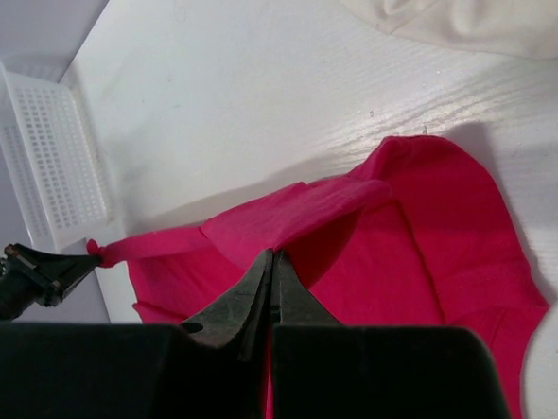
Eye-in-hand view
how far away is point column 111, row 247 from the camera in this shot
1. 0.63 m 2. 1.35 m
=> 1
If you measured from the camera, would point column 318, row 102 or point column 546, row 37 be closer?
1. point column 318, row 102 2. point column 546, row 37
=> 2
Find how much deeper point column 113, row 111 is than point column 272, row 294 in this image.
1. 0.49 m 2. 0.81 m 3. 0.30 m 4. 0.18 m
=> 1
